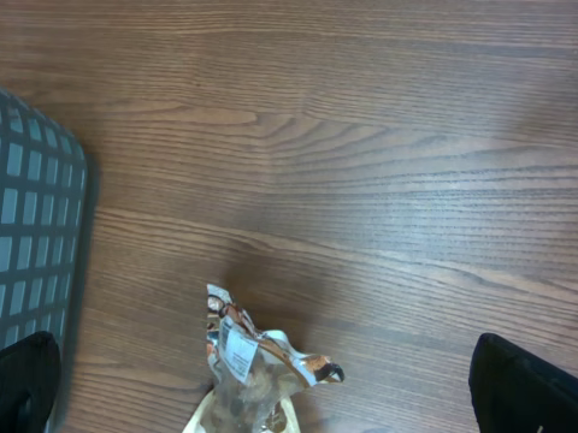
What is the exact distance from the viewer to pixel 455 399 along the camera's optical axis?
364mm

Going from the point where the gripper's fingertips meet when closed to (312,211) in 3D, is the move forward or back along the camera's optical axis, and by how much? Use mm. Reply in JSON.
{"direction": "forward", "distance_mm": 297}

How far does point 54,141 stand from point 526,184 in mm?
425

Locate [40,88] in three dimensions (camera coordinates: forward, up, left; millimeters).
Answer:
(437, 151, 293)

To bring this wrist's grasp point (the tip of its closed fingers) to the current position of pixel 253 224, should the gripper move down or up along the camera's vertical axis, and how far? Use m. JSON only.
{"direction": "up", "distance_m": 0.026}

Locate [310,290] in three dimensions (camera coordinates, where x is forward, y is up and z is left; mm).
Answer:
(387, -73, -20)

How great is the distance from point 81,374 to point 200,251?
0.190 metres

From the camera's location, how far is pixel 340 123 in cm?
39.5

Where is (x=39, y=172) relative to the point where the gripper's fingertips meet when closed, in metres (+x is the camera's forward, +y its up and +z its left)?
(0.207, 0.070, 0.195)

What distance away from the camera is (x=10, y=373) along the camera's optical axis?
67 millimetres

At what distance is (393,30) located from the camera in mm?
396

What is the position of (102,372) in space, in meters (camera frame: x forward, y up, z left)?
(0.405, -0.168, 0.201)

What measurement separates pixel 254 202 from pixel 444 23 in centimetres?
25.5

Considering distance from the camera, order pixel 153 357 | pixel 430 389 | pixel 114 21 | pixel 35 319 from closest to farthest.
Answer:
pixel 35 319 → pixel 430 389 → pixel 153 357 → pixel 114 21

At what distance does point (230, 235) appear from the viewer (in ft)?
1.310

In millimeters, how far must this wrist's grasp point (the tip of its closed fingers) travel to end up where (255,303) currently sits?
303

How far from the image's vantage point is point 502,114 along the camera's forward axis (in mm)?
379

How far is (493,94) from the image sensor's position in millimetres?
381

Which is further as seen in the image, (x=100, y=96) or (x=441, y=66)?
(x=100, y=96)

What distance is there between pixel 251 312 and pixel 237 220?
93 mm

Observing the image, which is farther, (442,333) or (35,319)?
(442,333)

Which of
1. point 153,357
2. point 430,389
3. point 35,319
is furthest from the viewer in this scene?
point 153,357

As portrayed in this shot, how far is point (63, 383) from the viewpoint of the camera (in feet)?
0.273

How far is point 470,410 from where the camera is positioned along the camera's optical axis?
0.087 meters

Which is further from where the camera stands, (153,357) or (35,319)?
(153,357)

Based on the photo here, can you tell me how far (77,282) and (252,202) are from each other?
0.209 meters

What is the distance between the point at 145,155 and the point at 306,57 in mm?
200
